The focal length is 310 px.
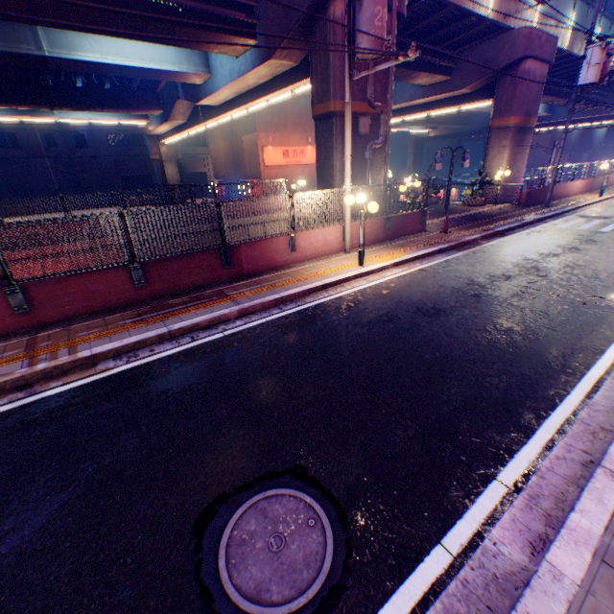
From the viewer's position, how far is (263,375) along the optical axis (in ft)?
17.0

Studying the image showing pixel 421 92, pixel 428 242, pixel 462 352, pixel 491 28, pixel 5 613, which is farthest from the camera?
pixel 421 92

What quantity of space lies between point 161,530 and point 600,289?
10.3 meters

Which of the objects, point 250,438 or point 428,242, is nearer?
point 250,438

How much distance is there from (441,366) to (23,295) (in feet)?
27.5

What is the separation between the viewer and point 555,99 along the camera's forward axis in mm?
29469

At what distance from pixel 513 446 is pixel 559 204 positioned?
75.0ft

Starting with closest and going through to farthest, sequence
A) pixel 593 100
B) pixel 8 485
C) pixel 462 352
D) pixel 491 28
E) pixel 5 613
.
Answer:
pixel 5 613, pixel 8 485, pixel 462 352, pixel 491 28, pixel 593 100

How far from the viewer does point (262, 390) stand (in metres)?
4.81

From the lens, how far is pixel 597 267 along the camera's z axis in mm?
9250

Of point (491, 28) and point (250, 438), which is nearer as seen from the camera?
point (250, 438)

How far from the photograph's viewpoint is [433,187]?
22156 millimetres

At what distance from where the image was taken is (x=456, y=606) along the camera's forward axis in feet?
7.73

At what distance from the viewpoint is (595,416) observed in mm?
3984

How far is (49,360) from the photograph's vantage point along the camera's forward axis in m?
5.57

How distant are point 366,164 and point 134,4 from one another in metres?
9.49

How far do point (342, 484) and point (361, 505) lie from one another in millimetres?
275

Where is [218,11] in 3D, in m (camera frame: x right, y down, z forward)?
(-3.27, -10.88, 11.32)

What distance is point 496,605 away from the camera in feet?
7.70

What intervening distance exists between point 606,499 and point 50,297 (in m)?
9.50

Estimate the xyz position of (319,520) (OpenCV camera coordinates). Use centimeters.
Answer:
(13, 208, 300)

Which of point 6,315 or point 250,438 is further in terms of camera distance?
point 6,315

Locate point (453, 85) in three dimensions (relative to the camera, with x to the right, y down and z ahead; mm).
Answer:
(9487, -14339, 19906)
